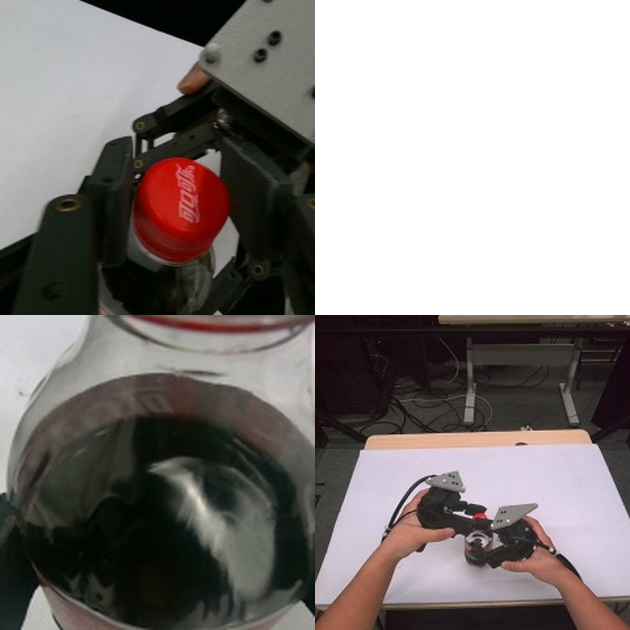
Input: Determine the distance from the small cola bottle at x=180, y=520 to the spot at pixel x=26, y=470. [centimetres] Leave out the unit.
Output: 3.1
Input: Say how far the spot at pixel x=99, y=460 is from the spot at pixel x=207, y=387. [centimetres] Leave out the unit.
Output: 2.1
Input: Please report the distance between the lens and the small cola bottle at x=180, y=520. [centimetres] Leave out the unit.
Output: 6.8
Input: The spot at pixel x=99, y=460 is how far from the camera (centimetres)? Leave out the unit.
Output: 6.8
